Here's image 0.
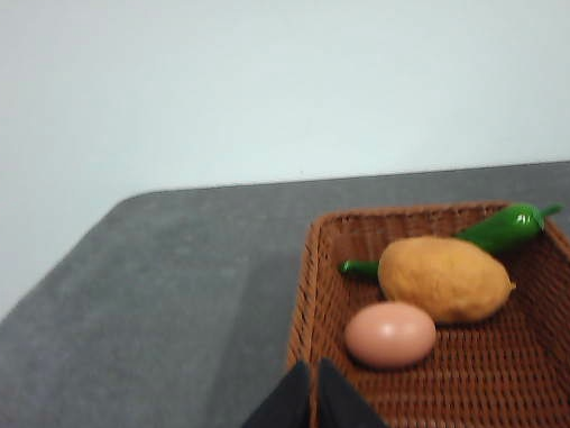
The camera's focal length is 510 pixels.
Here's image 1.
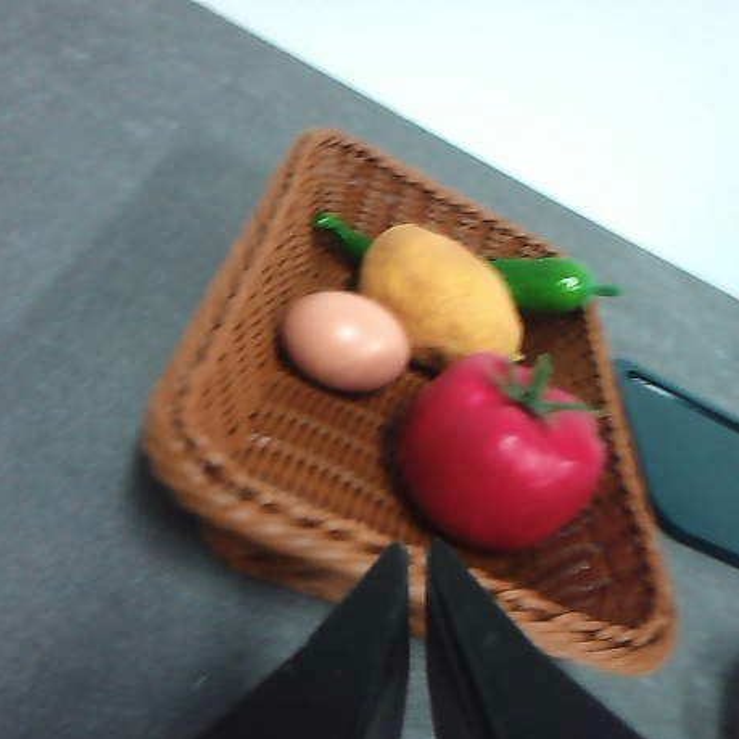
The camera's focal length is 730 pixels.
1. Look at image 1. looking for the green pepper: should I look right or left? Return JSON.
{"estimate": "right"}
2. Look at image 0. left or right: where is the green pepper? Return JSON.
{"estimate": "right"}
